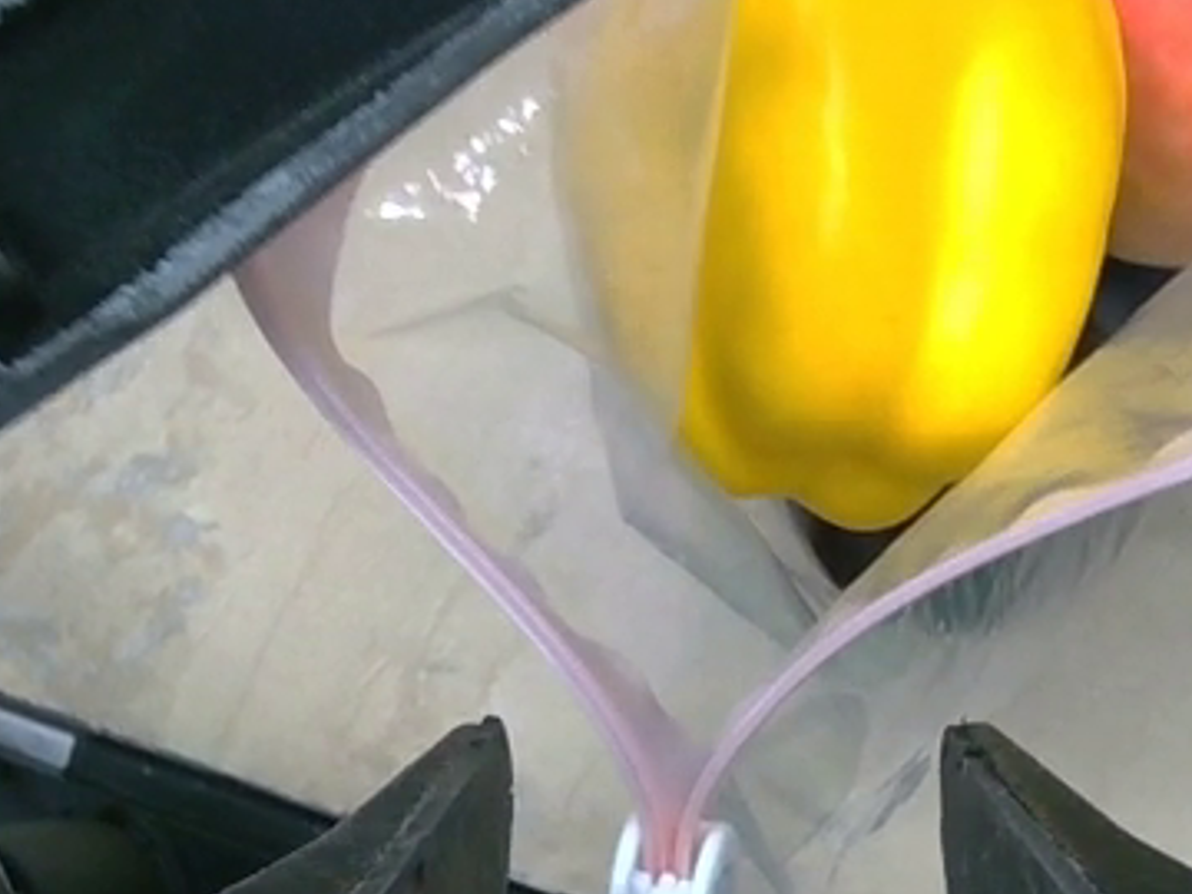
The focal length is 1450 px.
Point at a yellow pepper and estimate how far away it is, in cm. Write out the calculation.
Location: (928, 81)
Endpoints: (713, 169), (1111, 212)
Size in the image = sqrt((1111 - 713)^2 + (212 - 169)^2) = 400 px
Actual size: about 5.2 cm
Distance = focal length * actual size / size in the image = 1450 * 5.2 / 400 = 18.9 cm
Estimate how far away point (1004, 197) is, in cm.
17.8
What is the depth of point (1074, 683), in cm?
35.9
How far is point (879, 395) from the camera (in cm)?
18.7
